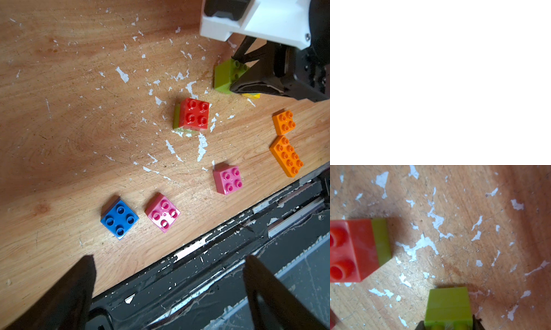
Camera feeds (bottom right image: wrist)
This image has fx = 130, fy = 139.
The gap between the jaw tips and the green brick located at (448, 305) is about two centimetres.
